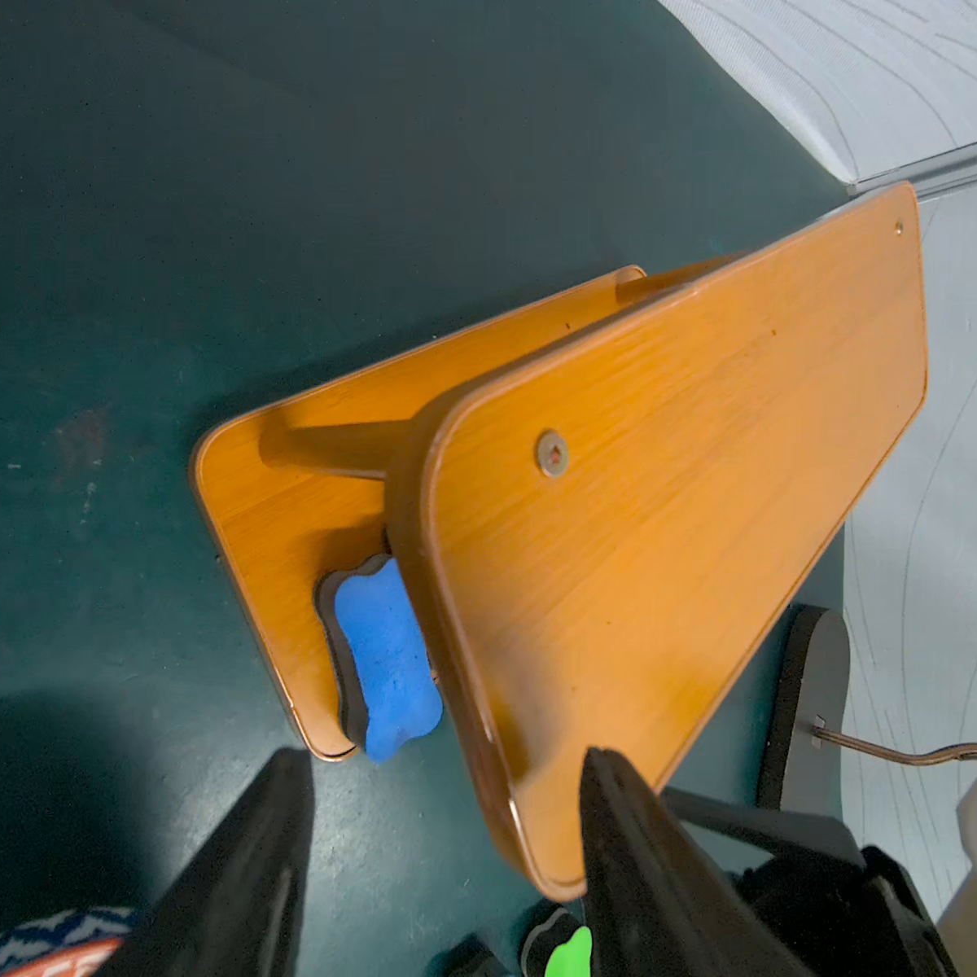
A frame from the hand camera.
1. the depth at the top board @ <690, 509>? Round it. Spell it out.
fourteen centimetres
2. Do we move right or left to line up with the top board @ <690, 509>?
right
